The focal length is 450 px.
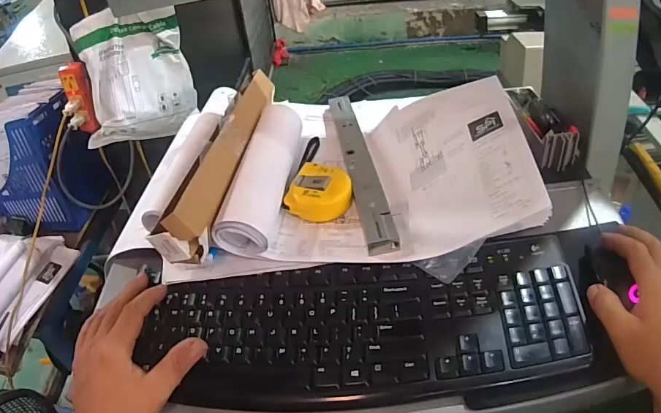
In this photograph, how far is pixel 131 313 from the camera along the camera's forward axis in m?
0.37

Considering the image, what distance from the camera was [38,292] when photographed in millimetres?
818

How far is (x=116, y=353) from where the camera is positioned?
342mm

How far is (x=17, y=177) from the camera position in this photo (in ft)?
2.98

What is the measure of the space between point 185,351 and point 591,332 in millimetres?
352

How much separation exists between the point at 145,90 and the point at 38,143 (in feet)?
1.13

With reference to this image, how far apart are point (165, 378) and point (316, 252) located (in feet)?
0.61

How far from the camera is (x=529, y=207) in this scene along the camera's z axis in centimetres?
36.9

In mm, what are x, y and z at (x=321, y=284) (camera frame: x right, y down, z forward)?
(-8, 73, 420)

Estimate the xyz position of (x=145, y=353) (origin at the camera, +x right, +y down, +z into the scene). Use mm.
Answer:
(-168, 142, 382)

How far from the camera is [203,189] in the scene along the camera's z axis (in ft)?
1.40

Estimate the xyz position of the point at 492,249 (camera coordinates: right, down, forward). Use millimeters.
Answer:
(160, 45, 426)

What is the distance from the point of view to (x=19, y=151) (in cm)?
85.1

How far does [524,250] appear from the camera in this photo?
418mm

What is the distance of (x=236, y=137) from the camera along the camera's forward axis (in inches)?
20.02

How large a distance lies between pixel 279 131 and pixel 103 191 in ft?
3.27
